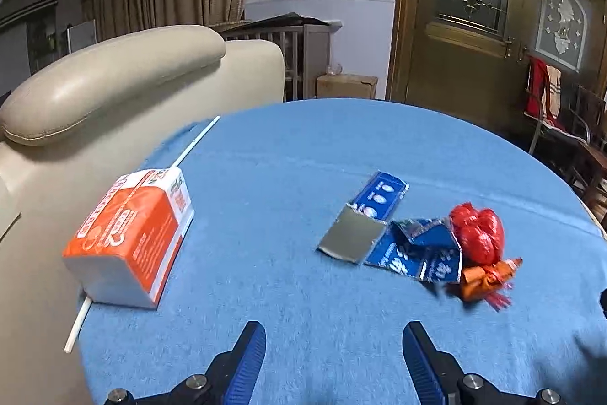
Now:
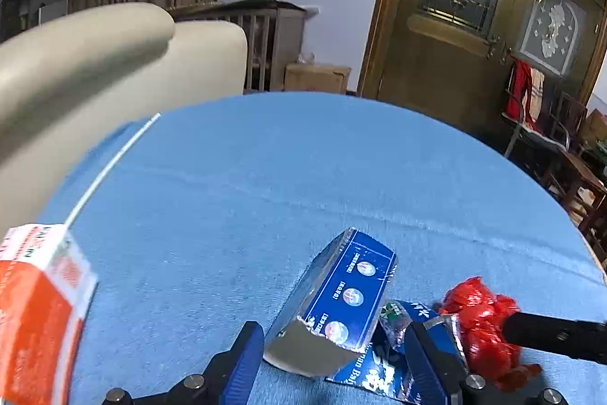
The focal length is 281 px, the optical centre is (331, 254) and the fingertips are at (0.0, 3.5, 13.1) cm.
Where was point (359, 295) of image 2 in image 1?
[383, 199]
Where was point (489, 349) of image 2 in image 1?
[475, 239]
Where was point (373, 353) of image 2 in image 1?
[397, 249]
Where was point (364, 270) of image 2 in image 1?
[386, 188]
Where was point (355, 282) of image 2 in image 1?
[381, 193]
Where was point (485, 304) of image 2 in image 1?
[471, 214]
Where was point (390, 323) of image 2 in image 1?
[407, 228]
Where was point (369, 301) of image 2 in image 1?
[389, 202]
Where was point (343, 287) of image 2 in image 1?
[373, 195]
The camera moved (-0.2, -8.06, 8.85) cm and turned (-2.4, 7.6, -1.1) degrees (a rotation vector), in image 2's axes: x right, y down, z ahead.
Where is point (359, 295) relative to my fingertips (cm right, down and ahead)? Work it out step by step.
In image 1: (383, 199)
Lens distortion: small
Corrected for the turn = (383, 199) rotated by (2.4, -7.6, 1.1) degrees = (347, 188)
Shift in y = 188 - 295 = -107 px
Pixels from centre = 188 - 254 = -66 px
Depth = (focal length * move down - pixels from centre * move ahead) / shift = (281 * (-8.06) - (-66) * 8.85) / (-107) = (-2264.86 - (-584.1)) / (-107) = -1680.76 / (-107) = 15.7 cm
Right of the camera = (x - centre x) * depth / focal length = (359 - 331) * 15.7 / 281 = 1.6 cm
Down from the camera = (y - centre y) * depth / focal length = (295 - 254) * 15.7 / 281 = 2.3 cm
From the fingertips = (right, down, depth) - fingertips = (1.6, 2.3, 15.7) - (0.0, 3.5, 13.1) = (1.6, -1.2, 2.6) cm
Between the fingers? no
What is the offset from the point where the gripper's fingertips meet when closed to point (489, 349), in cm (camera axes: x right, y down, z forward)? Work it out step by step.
In image 1: (475, 239)
Lens distortion: too large to triangulate
Estimated depth ~ 14.8 cm
Right of the camera ~ 9.8 cm
Down from the camera ~ 5.9 cm
From the fingertips = (right, down, depth) - fingertips = (9.8, 5.9, 14.8) - (0.0, 3.5, 13.1) = (9.8, 2.4, 1.7) cm
Between the fingers? no
